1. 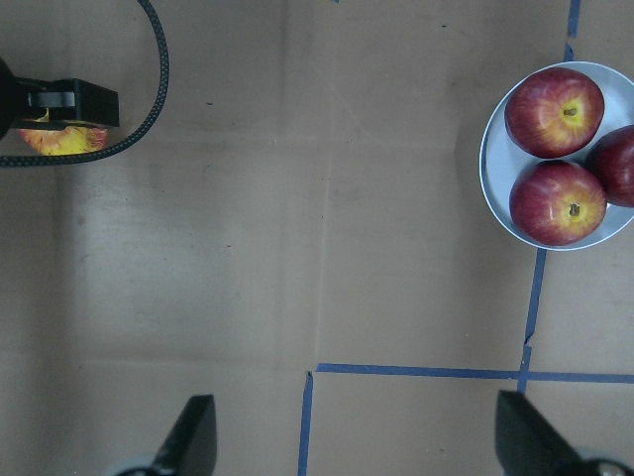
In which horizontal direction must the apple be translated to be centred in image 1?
Left.
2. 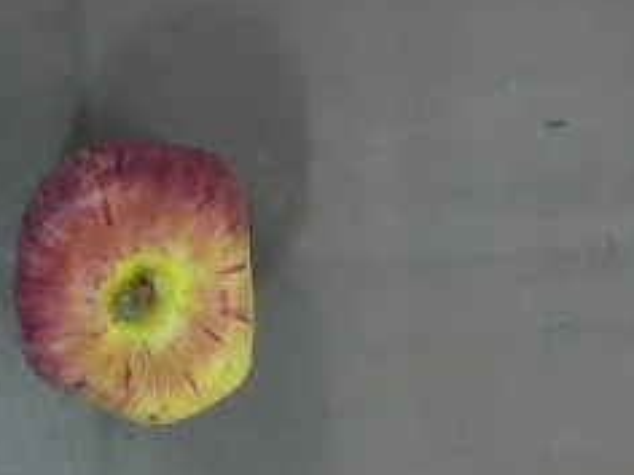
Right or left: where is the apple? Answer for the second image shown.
Left.
